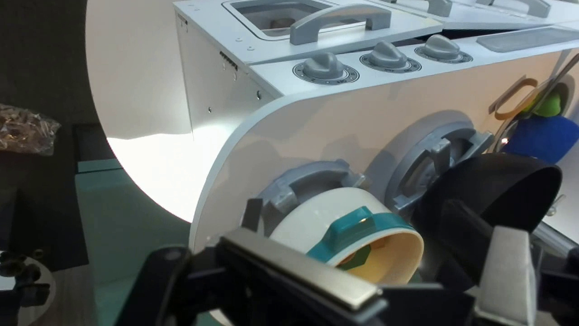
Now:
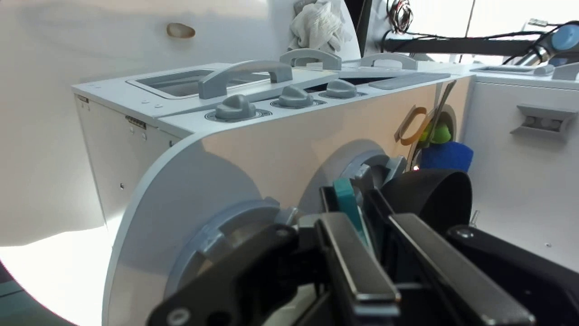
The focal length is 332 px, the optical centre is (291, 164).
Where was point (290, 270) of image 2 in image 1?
on the gripper
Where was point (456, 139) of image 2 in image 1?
[566, 113]
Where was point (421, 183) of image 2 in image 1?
[502, 171]
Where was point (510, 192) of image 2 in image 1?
out of view
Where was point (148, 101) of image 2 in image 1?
[241, 39]
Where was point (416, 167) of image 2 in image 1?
[505, 141]
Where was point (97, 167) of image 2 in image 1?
[189, 85]
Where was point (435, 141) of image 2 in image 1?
[539, 114]
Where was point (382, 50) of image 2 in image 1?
out of view
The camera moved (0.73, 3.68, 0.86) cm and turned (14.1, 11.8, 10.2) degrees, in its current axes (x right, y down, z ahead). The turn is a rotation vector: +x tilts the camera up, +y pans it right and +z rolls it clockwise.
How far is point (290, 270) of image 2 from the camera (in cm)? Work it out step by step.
Same point in image 1: it moves with the camera, so can't triangulate
Estimated depth: about 11.6 cm
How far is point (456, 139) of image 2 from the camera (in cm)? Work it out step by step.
Same point in image 1: (566, 113)
Lens distortion: small
Corrected for the turn = (566, 113) rotated by (-14.1, -11.8, -10.2) degrees = (458, 161)
Disparity in y = 161 - 139 = 22 px
Pixels from centre = 161 - 164 = -3 px
Depth = (focal length * move down - pixels from centre * move ahead) / disparity = (332 * 3.68 - (-3) * 0.86) / 22 = (1221.76 - (-2.58)) / 22 = 1224.34 / 22 = 55.7 cm
